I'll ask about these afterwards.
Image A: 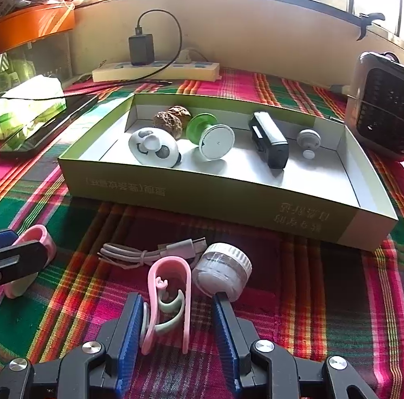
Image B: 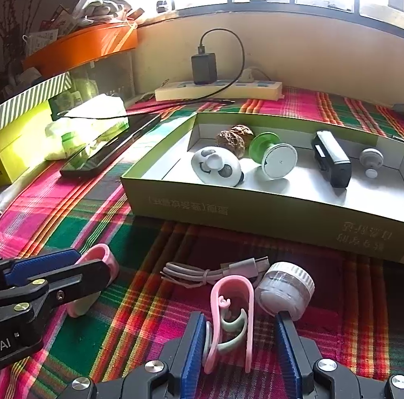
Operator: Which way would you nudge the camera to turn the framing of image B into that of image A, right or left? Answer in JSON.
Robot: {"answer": "right"}
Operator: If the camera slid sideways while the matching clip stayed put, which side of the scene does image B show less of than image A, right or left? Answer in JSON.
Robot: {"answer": "right"}
